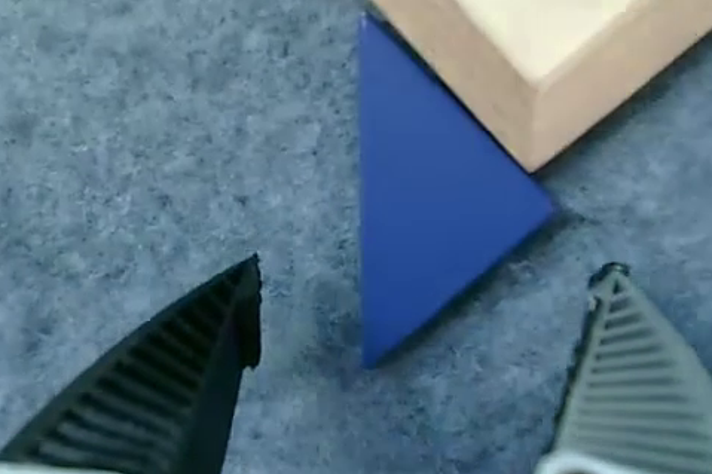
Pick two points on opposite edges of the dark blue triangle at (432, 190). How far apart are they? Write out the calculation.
True size ≈ 3.1 cm
Edge pixels: (360, 191), (545, 189)
Apparent size = sqrt((545 - 360)^2 + (191 - 189)^2) = 185 px
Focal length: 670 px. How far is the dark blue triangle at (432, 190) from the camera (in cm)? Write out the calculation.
Depth = focal length * true size / apparent size = 670 * 3.1 / 185 = 11.2 cm
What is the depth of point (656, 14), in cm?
10.7
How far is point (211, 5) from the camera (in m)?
0.125
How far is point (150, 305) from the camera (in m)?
0.141
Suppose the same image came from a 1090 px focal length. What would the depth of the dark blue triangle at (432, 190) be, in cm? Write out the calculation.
Depth = focal length * true size / apparent size = 1090 * 3.1 / 185 = 18.3 cm
